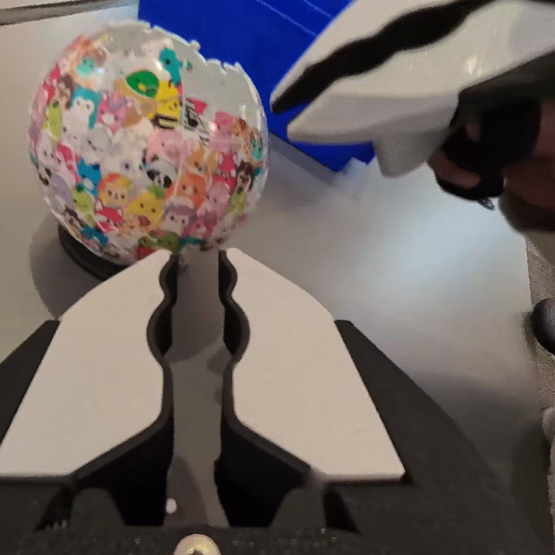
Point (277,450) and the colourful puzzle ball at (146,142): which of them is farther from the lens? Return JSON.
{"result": "colourful puzzle ball at (146,142)"}
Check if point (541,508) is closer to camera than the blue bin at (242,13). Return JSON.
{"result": true}
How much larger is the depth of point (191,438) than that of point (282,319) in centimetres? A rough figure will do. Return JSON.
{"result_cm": 11}
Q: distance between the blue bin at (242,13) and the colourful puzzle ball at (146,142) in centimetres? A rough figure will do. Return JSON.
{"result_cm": 28}
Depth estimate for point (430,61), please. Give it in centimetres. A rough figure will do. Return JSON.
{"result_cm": 15}
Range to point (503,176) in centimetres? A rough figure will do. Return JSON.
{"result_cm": 24}
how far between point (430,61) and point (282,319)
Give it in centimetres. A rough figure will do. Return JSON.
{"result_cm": 11}
